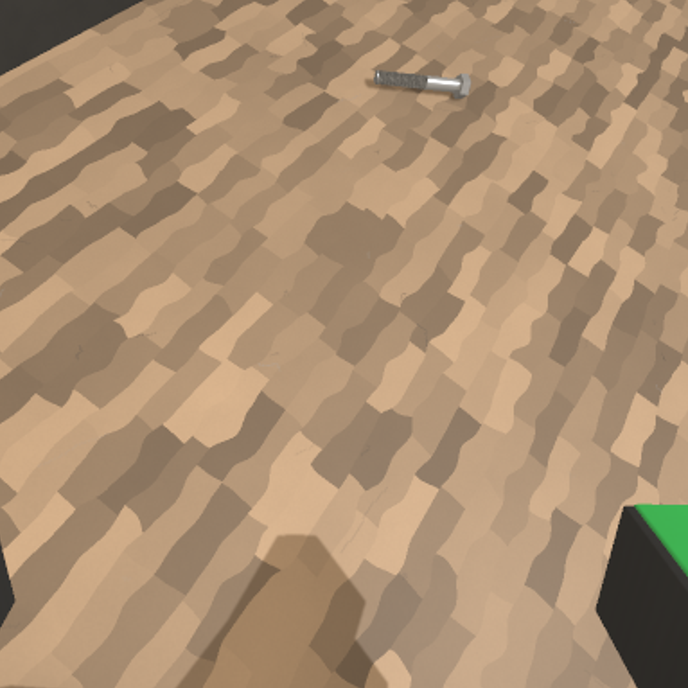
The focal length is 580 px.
- Which is closest to the pincers, the spot at 63,322 or the bolt? Answer in JSON.
- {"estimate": "spot at 63,322"}
- Quick one: gripper-relative move to the spot at 153,218, all three components? In meters, please. A rough figure will do. Answer in JSON. Positive means right and up and forward.
- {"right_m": -0.05, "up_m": 0.03, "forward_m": 0.12}
